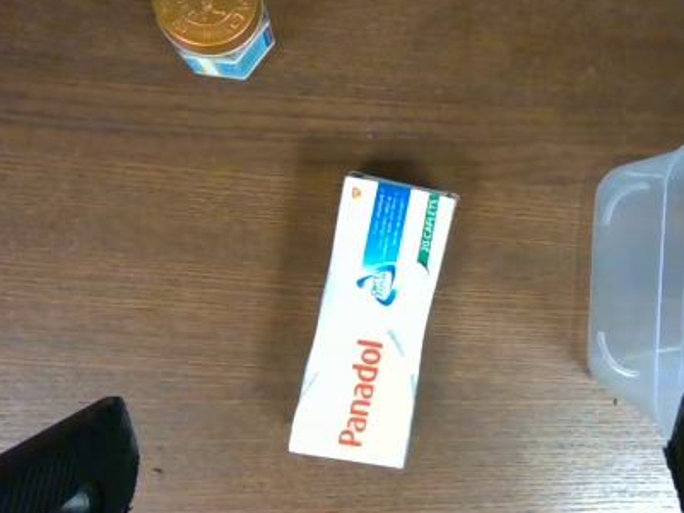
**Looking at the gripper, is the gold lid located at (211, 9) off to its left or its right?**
left

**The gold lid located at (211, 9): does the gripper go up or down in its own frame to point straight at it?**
up

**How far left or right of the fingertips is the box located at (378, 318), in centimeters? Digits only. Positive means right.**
-1.3

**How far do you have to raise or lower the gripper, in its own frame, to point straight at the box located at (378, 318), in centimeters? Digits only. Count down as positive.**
6.5

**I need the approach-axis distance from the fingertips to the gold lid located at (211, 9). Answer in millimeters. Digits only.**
151

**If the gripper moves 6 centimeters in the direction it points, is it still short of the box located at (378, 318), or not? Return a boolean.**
True

